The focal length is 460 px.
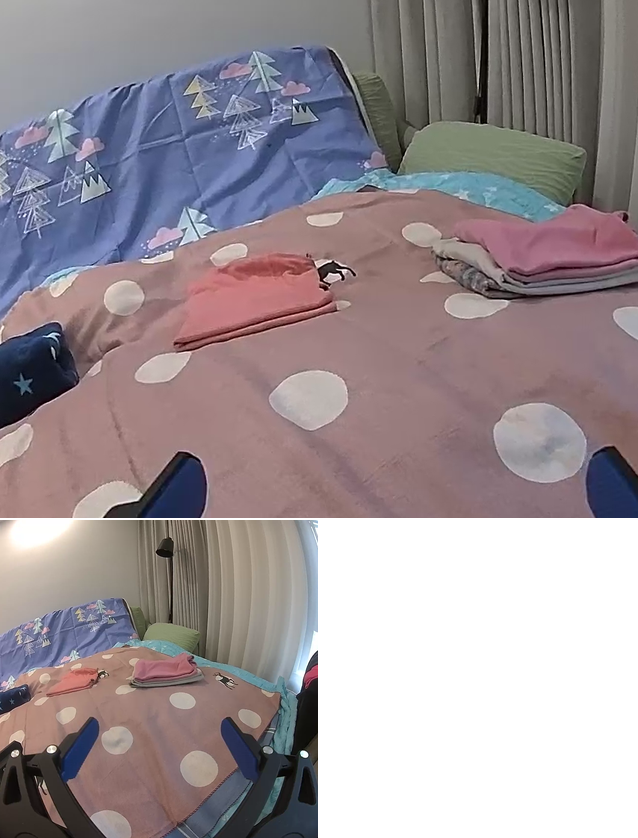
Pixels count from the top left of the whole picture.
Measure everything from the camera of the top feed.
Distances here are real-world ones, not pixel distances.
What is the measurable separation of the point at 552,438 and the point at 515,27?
1135mm

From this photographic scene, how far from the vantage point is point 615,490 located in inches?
3.01

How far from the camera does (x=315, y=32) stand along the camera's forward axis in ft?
4.879

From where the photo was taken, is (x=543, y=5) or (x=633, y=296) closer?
(x=633, y=296)

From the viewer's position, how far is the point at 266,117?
1225 mm

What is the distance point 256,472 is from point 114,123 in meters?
1.054

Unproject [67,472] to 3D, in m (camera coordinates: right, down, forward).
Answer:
(-0.227, 0.170, 0.323)

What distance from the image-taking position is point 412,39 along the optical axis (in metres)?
1.433

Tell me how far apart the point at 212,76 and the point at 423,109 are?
0.712 m

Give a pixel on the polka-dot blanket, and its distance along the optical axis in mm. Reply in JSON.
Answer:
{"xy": [406, 376], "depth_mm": 358}

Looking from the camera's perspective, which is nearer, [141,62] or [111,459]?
[111,459]

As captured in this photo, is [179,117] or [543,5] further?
[179,117]

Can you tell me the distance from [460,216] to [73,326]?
2.304 feet

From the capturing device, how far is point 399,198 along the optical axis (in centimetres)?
88.7

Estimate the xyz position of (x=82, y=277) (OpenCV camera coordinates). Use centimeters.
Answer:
(-43.7, 1.9, 76.5)

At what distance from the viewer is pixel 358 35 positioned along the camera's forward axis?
1.565 meters

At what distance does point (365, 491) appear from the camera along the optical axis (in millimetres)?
265

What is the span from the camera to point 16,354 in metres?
0.476
